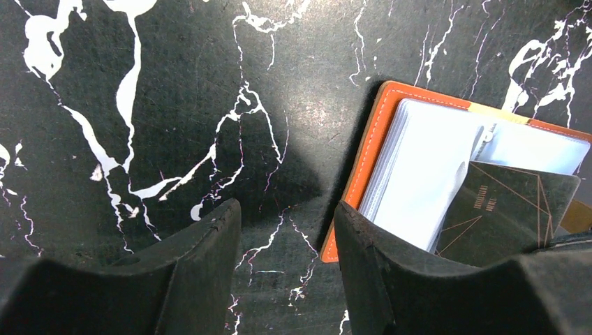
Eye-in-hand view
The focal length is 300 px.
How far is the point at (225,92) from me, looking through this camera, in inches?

4.9 in

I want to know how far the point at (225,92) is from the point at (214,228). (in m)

0.057 m

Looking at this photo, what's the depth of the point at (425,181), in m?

0.160 m

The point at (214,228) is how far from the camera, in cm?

10.3 cm

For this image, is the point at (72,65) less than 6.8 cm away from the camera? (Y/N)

N

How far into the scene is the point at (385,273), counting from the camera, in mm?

69 mm

